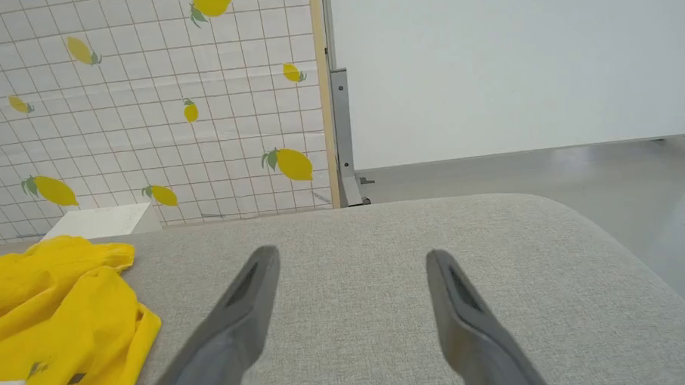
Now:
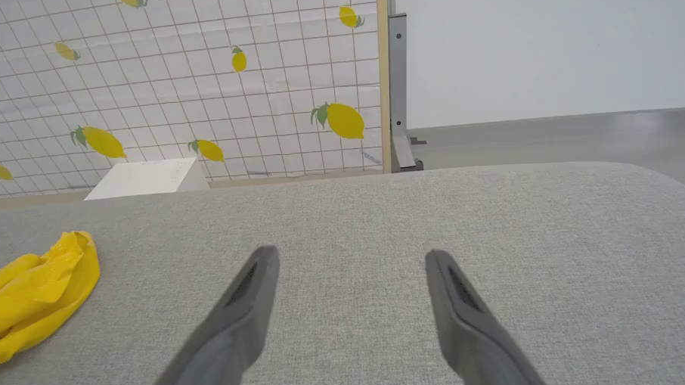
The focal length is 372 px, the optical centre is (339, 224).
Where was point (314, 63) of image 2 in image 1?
[262, 113]
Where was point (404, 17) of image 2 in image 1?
[344, 71]
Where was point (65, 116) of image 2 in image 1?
[16, 167]
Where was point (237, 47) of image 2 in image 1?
[188, 99]
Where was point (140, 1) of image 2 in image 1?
[94, 59]
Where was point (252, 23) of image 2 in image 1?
[203, 78]
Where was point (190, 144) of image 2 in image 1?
[143, 190]
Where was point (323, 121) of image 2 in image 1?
[273, 165]
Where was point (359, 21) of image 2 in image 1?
[302, 76]
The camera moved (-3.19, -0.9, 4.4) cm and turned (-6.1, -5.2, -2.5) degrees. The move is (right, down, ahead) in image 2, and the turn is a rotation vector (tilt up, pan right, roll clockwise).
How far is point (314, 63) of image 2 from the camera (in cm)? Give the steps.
Same point in image 1: (262, 113)
Lens distortion: small
Without the rotation = (262, 113) rotated by (6.1, 5.2, 2.5) degrees = (300, 68)
Parallax in x = 300 − 314 = -14 px
Pixels from centre = 300 − 339 = -39 px
Depth = (focal length × move right − pixels from centre × move ahead) / parallax = (372 × (-3.19) − (-39) × 4.4) / (-14) = (-1186.68 − (-171.6)) / (-14) = -1015.08 / (-14) = 72.5 cm
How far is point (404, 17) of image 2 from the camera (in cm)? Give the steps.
Same point in image 1: (344, 71)
Lens distortion: small
Without the rotation = (344, 71) rotated by (6.1, 5.2, 2.5) degrees = (387, 22)
Parallax in x = 387 − 404 = -17 px
Pixels from centre = 387 − 339 = 48 px
Depth = (focal length × move right − pixels from centre × move ahead) / parallax = (372 × (-3.19) − 48 × 4.4) / (-17) = (-1186.68 − 211.2) / (-17) = -1397.88 / (-17) = 82.2 cm
